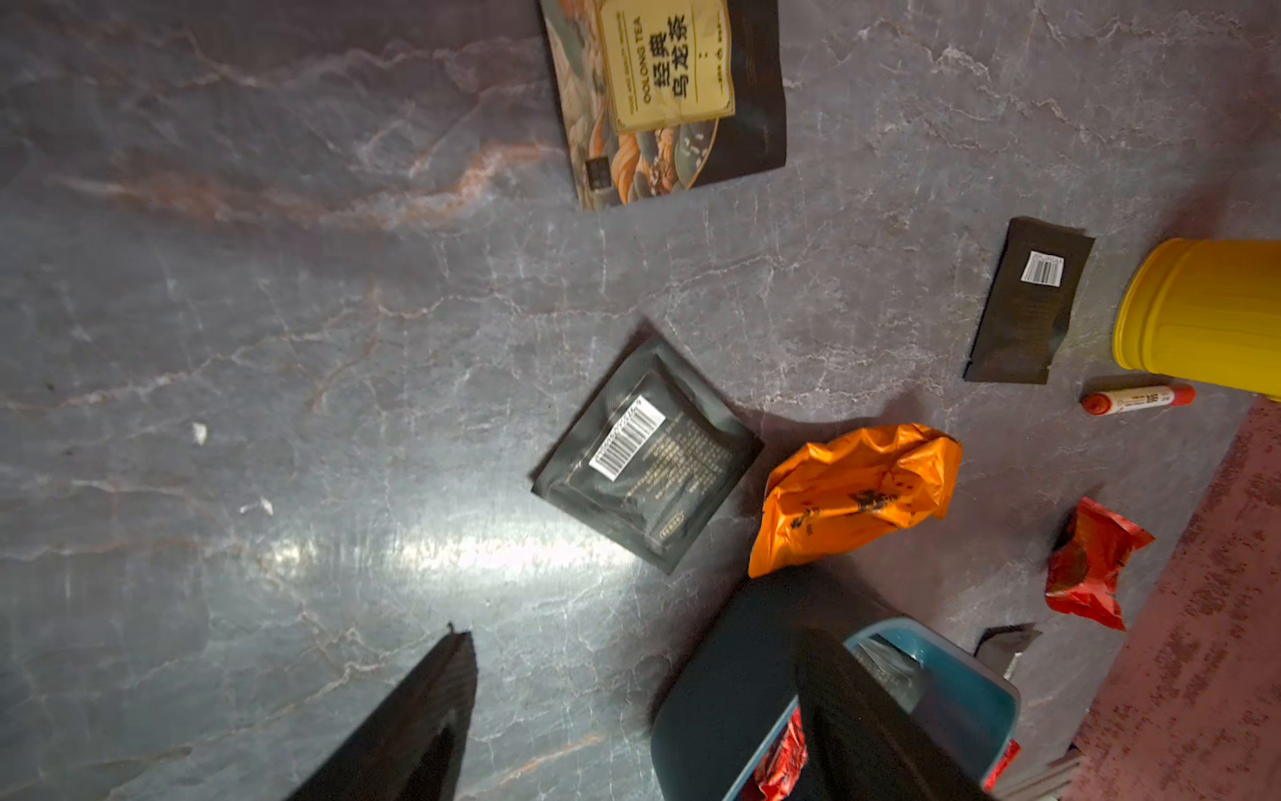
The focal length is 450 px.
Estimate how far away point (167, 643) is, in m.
0.15
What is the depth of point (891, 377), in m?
0.26
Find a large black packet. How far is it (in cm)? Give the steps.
Location: (656, 452)
Endpoints: (597, 531), (707, 384)
Apparent size = sqrt((707 - 597)^2 + (531 - 384)^2) = 184 px
Physical size: about 8.0 cm
Distance = focal length * physical size / apparent size = 450 * 8.0 / 184 = 19.6 cm
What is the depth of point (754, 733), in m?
0.19
